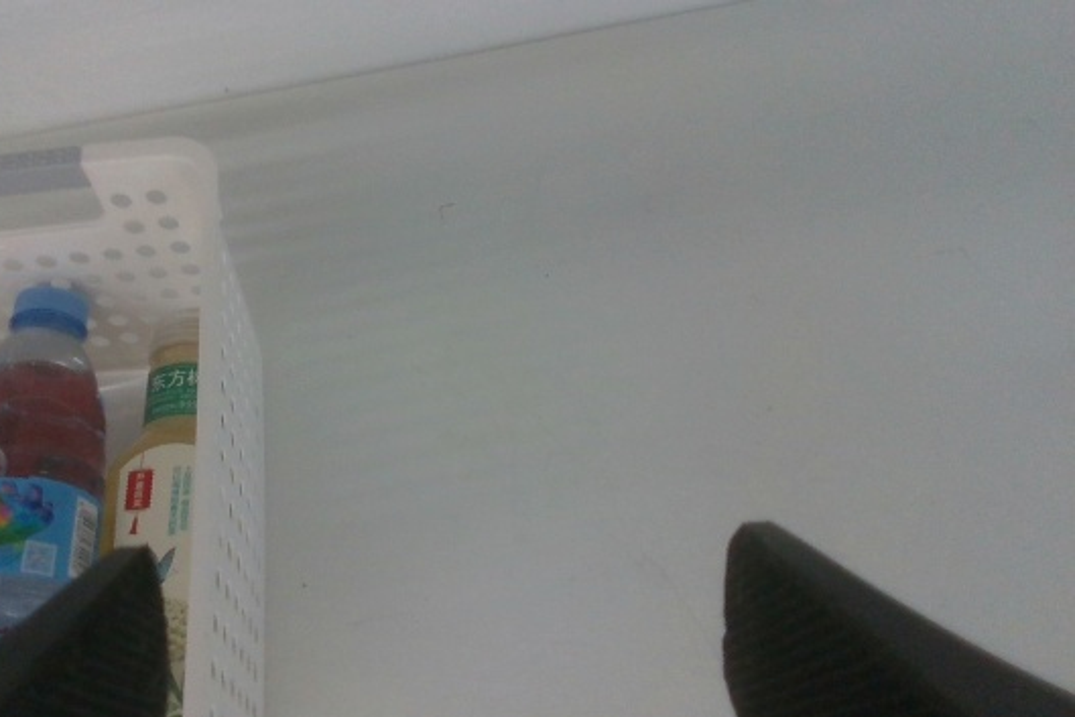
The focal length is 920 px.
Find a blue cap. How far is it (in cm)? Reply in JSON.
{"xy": [51, 307], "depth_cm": 42.1}
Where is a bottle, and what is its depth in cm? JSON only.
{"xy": [11, 527], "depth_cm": 34.8}
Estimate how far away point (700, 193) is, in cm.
52.7
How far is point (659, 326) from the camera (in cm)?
48.7
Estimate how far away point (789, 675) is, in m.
0.101
